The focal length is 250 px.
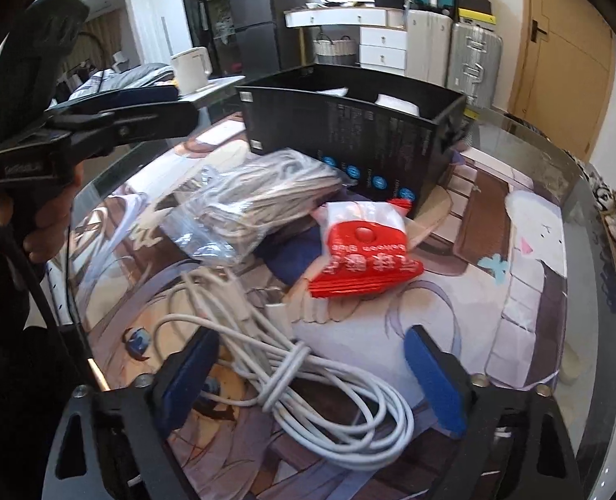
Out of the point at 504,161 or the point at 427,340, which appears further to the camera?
the point at 504,161

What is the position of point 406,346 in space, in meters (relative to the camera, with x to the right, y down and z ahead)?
(0.045, 0.044, 0.103)

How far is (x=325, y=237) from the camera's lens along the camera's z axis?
0.143m

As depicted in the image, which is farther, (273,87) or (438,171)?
(273,87)

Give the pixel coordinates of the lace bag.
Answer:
[258, 199]

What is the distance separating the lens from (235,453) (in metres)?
0.085

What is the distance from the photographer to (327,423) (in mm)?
87

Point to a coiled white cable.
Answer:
(299, 372)

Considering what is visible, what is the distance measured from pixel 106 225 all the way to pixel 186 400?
22.3 cm

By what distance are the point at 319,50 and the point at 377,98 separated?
2.003m

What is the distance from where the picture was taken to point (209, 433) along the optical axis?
0.299 ft

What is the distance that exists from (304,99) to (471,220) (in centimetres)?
15.3

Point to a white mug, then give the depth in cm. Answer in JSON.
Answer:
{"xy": [192, 69], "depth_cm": 82.9}

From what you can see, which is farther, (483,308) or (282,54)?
(282,54)

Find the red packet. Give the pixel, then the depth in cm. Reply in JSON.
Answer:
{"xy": [365, 257], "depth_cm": 12.1}

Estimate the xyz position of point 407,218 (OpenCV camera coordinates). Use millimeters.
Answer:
(70, -22, 169)

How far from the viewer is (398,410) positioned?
0.090 metres

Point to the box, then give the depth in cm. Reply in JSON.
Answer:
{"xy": [352, 128], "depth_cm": 14.9}

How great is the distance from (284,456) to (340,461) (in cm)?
2.8

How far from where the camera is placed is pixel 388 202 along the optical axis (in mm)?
156

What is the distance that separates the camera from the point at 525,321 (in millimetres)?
110

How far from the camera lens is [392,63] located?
4.543ft
